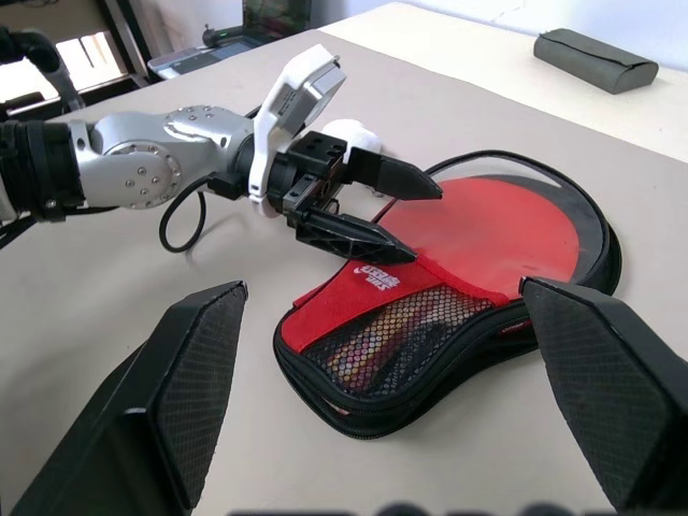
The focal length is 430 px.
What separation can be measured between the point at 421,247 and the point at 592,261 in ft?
0.394

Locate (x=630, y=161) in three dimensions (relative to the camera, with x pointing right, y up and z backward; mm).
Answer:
(285, 97, -409)

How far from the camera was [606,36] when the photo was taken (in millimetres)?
585

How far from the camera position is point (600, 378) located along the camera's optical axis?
7.3cm

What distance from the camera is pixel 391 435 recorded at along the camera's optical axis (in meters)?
0.244

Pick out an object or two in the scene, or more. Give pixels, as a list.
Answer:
- white pompom (350, 138)

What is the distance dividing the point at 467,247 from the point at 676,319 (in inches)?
5.63

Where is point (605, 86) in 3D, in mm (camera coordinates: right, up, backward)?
(333, 218, -522)

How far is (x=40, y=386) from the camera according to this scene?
0.959ft

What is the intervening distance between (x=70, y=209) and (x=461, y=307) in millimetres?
267

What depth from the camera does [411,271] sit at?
0.964ft

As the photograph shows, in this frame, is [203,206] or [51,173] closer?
[51,173]

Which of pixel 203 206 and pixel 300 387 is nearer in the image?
pixel 300 387

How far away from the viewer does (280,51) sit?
731 mm

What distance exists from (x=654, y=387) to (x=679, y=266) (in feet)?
1.061

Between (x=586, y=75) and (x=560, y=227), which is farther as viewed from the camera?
(x=586, y=75)

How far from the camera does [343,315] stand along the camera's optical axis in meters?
0.277

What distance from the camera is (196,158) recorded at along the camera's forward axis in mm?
294
